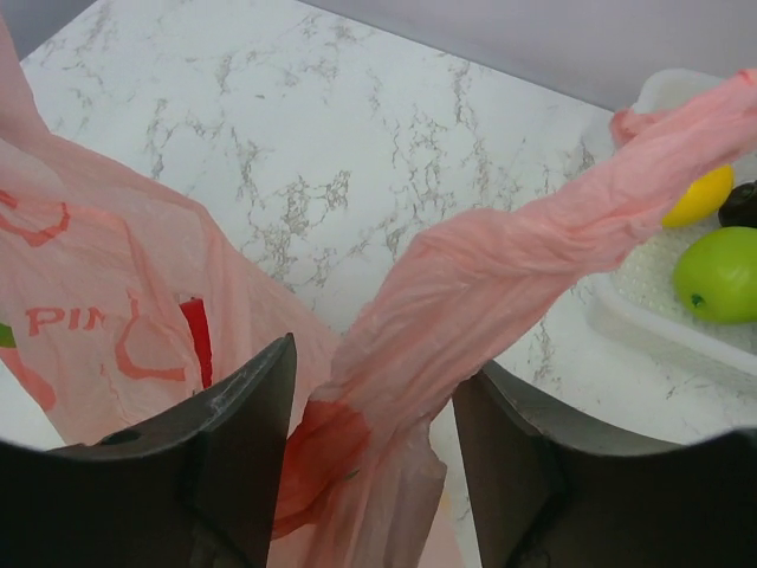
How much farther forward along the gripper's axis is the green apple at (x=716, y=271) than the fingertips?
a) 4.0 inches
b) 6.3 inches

b)

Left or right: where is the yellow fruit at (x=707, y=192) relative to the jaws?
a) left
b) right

b)

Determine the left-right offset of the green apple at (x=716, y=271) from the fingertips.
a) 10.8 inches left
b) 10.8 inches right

b)

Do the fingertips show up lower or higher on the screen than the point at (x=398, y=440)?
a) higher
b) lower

a)

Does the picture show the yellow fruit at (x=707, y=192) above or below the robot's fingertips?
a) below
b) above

b)

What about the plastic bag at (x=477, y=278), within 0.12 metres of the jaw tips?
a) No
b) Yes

b)

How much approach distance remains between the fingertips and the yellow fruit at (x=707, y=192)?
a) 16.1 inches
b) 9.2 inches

b)

